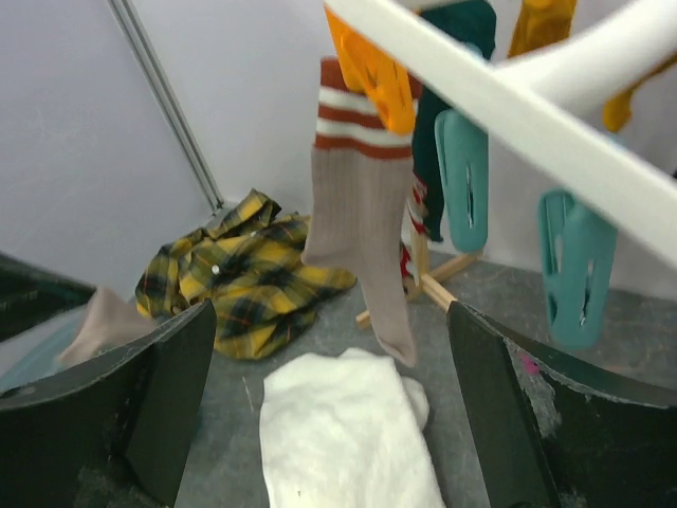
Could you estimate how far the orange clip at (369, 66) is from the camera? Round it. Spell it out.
twenty-one centimetres
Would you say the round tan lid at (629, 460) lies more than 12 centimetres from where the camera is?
not in view
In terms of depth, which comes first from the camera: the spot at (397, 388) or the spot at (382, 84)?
the spot at (382, 84)
